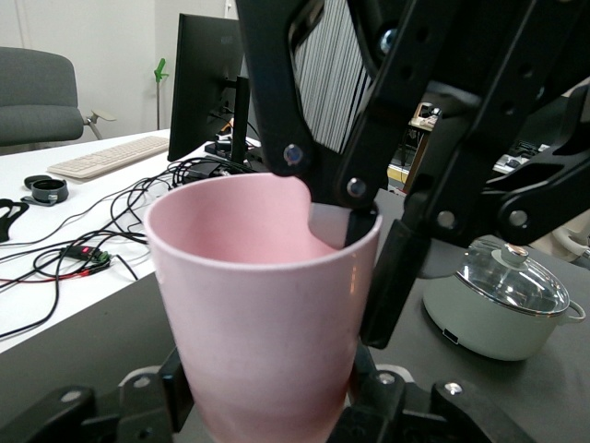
Estimate the depth separation of pixel (44, 377) relative to pixel (471, 33). Tell me briefly.
Depth difference is 39.4 cm.
Estimate the depth separation of pixel (467, 358) relative to pixel (441, 425). Tell me briefly.
Depth difference is 57.0 cm.
Estimate the depth separation of pixel (519, 298) relative to pixel (341, 420). Tell me briefly.
Depth difference is 53.8 cm.
Camera distance of pixel (396, 342)? Tell me briefly.
It's 67.5 cm away.
In the actual world, pixel (396, 342) is how far from pixel (441, 425)? Tell me briefly.
61.5 cm or so.
How far does pixel (467, 358) sit from pixel (44, 377)? Tell me briefly.
Looks like 69.8 cm.
I'd like to know the distance between pixel (471, 33) and pixel (519, 298). Tell me briefly.
It comes to 65.6 cm.
